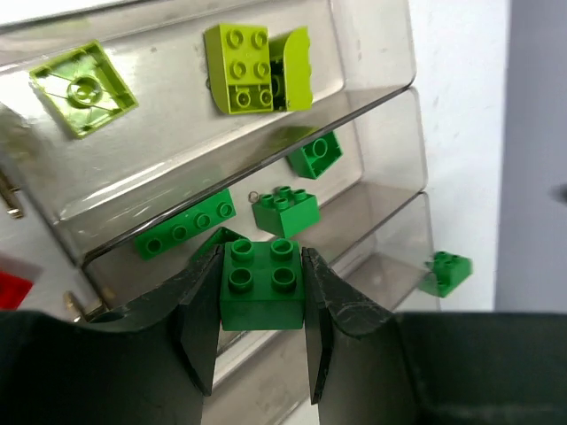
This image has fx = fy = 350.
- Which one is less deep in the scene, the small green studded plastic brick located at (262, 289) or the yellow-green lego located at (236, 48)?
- the small green studded plastic brick
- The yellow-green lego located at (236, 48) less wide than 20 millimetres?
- nope
